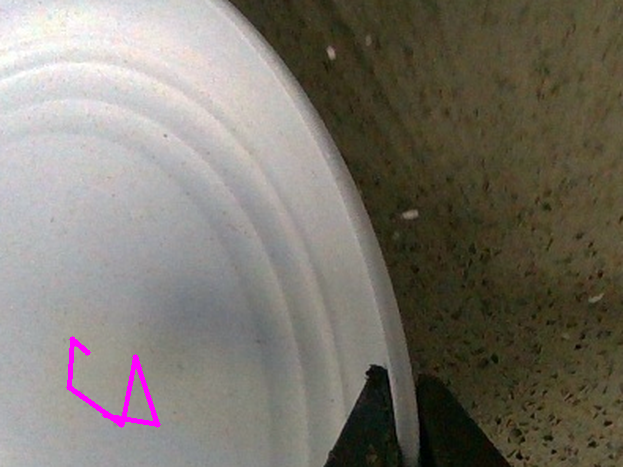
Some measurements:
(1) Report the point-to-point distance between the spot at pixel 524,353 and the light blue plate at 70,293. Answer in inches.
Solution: 4 inches.
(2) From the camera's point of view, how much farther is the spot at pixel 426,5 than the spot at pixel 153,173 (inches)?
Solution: 1 inch.
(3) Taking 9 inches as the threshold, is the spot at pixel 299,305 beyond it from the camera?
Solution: Nope.
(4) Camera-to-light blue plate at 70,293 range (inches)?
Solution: 6 inches.
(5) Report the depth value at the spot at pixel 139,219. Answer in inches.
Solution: 6 inches.
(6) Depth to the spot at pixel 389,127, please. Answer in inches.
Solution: 6 inches.
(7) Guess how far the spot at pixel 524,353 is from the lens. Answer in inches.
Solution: 6 inches.
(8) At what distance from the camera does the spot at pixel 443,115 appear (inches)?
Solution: 6 inches.
